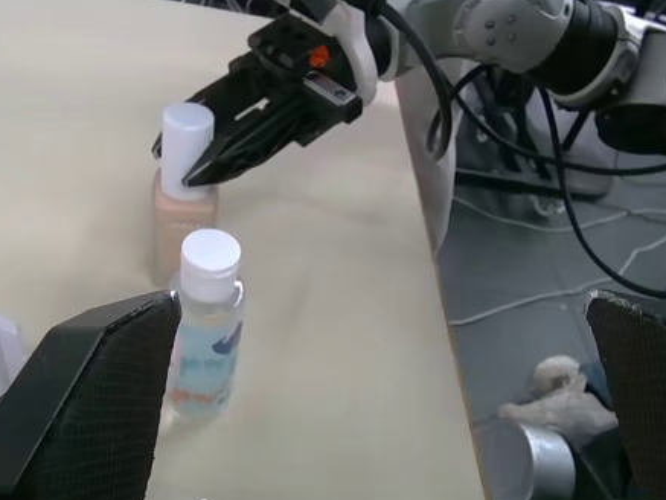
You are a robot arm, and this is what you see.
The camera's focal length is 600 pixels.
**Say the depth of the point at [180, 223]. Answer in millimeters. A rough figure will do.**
299 mm

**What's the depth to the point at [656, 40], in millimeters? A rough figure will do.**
365 mm

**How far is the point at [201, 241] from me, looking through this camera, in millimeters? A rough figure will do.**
232 mm

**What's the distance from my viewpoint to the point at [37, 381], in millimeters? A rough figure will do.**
66 mm

